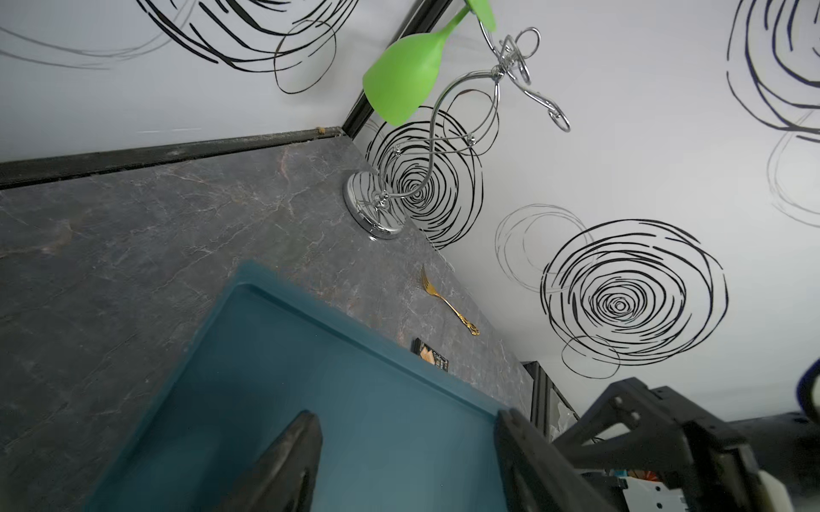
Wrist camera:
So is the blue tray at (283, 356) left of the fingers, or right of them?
Left.
